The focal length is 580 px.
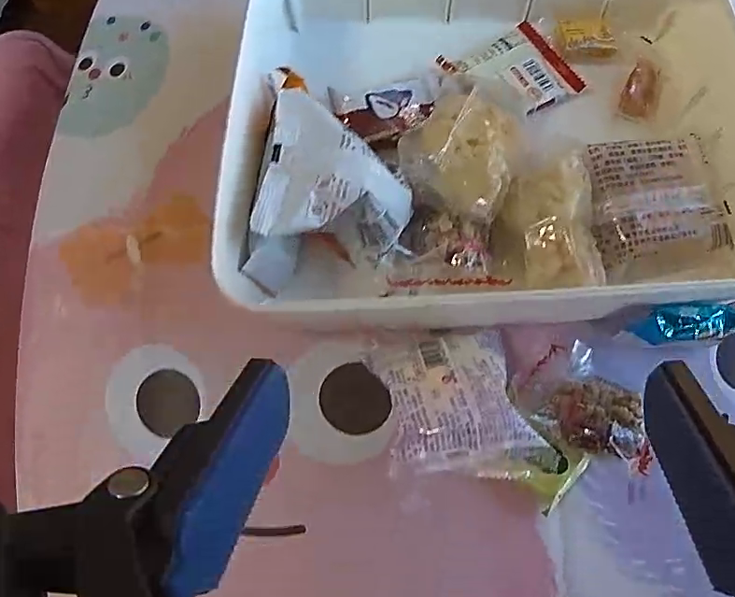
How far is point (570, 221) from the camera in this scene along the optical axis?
11.45 inches

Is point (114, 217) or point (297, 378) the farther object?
point (114, 217)

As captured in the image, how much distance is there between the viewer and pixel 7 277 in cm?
56.0

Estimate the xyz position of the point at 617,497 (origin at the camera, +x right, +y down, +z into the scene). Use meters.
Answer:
(0.141, 0.121, 0.301)

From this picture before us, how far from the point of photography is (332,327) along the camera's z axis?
1.023 feet

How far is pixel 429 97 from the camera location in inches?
14.21

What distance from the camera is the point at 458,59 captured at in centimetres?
38.2

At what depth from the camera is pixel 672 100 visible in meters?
0.368

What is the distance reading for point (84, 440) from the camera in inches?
12.64

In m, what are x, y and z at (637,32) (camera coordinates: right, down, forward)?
(0.209, -0.208, 0.381)

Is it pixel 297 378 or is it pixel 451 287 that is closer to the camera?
pixel 451 287

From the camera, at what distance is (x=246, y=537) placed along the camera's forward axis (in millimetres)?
305

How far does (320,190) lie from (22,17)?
4.935ft

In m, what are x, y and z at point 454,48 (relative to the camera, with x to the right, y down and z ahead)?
(0.060, -0.180, 0.384)

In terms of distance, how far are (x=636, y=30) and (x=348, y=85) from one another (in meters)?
0.232

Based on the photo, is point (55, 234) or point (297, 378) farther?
point (55, 234)

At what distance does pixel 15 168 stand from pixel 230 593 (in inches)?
20.91

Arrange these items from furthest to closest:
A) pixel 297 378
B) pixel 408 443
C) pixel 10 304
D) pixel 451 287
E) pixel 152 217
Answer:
pixel 10 304 → pixel 152 217 → pixel 297 378 → pixel 451 287 → pixel 408 443

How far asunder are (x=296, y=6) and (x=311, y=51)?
3.6 cm

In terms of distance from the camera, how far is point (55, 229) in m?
0.359

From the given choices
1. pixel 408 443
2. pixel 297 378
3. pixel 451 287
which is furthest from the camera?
pixel 297 378

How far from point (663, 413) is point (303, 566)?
25.4 centimetres

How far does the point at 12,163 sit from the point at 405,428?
56.8 centimetres
